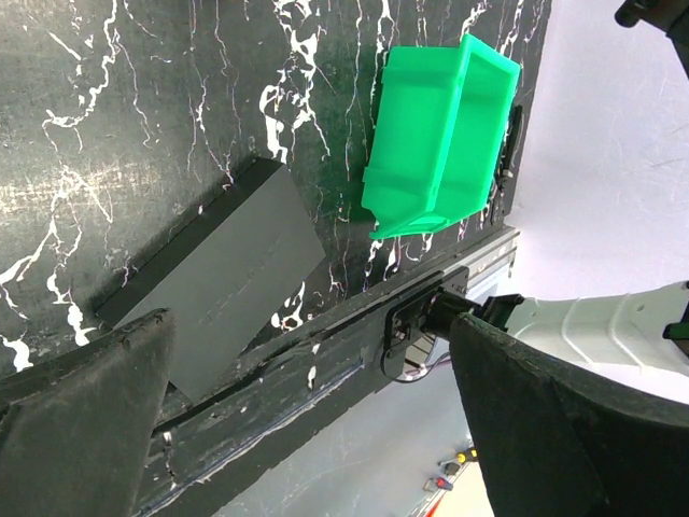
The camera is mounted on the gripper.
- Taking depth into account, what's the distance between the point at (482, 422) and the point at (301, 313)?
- 32.7 cm
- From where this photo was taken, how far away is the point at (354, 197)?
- 44.7 cm
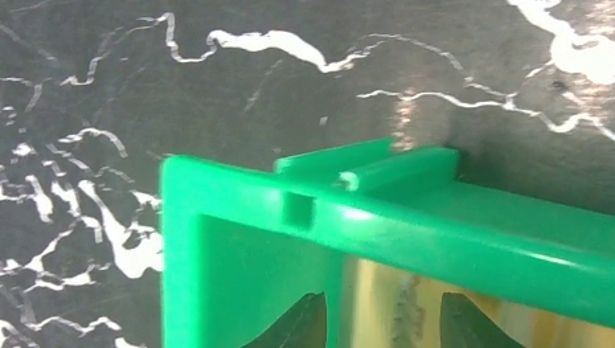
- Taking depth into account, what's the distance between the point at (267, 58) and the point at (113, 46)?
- 7.5 cm
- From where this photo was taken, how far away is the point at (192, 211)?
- 13.9 cm
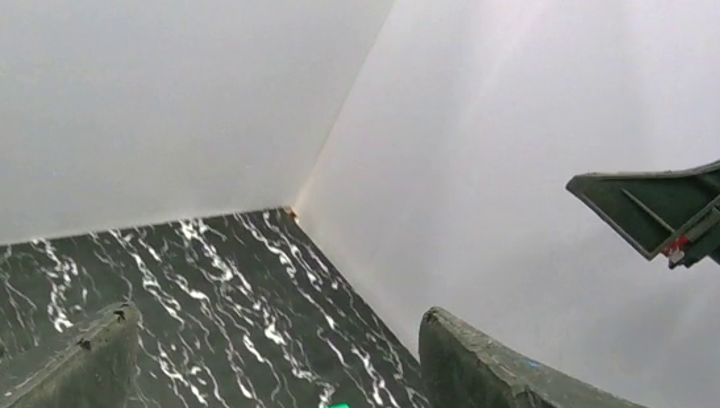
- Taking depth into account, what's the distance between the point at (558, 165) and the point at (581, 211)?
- 7.4 cm
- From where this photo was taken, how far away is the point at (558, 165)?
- 87.4 cm
